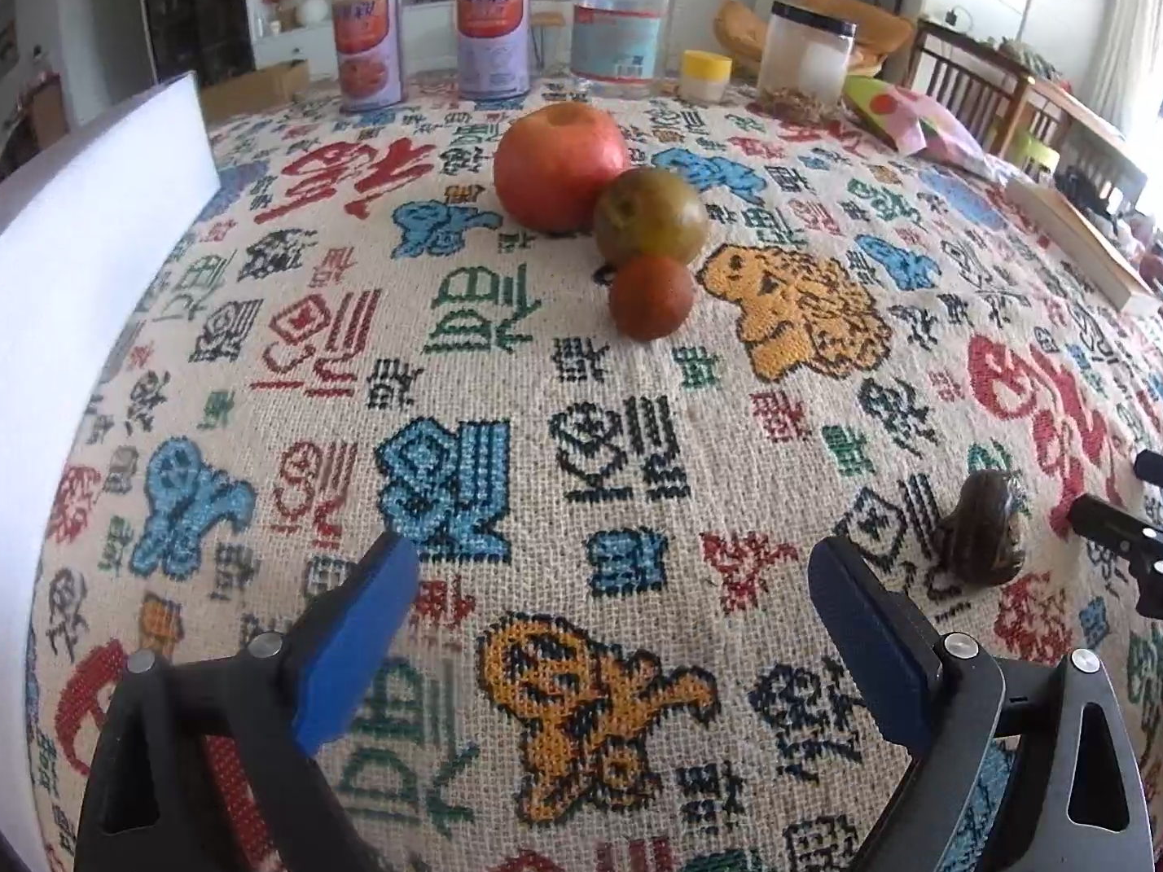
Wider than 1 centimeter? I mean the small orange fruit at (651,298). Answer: Yes
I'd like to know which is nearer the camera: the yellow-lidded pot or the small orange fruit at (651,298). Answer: small orange fruit
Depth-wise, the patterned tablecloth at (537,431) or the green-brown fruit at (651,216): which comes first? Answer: patterned tablecloth
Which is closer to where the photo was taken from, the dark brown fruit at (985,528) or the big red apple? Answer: dark brown fruit
